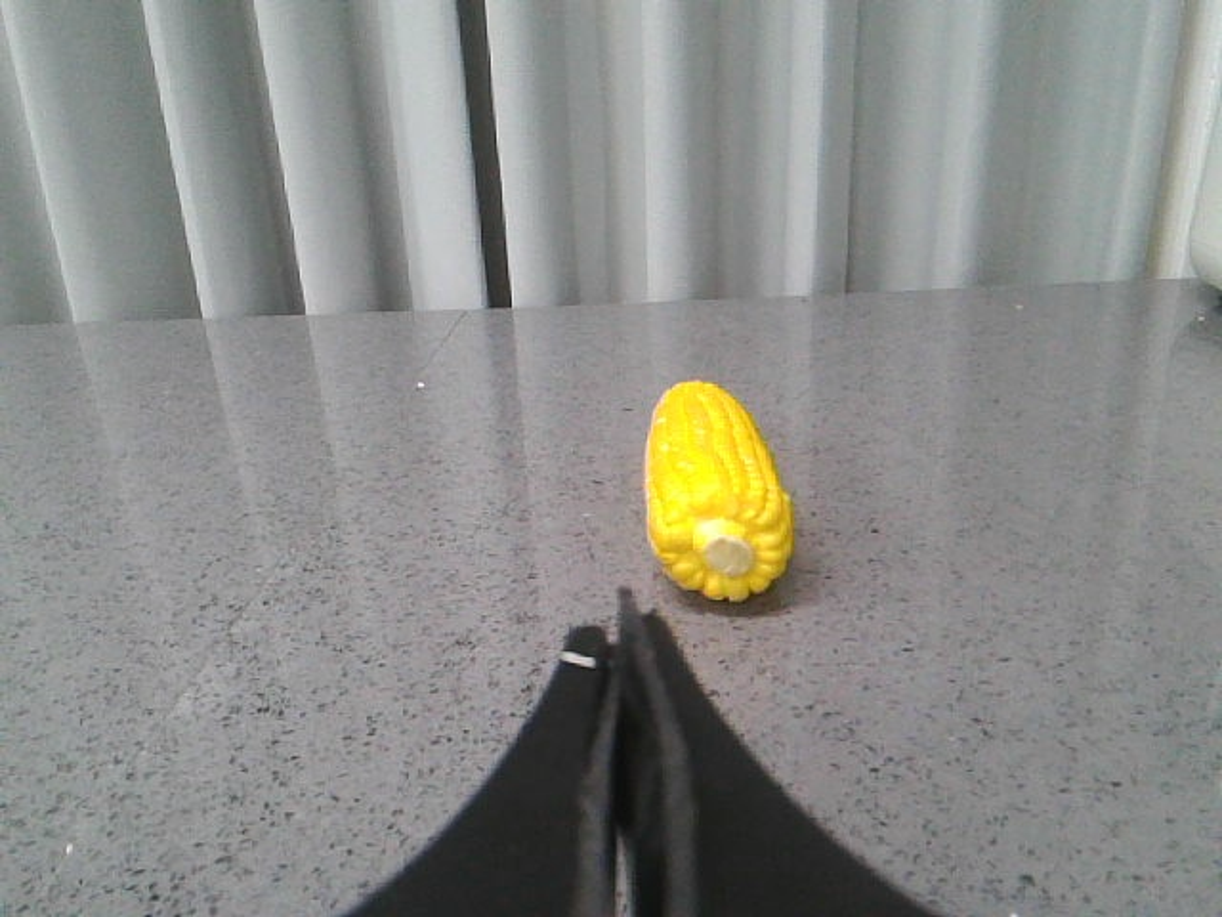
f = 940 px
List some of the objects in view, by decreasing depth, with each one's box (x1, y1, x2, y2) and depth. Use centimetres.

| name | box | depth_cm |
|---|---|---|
| white vertical blind | [0, 0, 1222, 321] | 76.2 |
| yellow corn cob | [643, 382, 792, 602] | 30.9 |

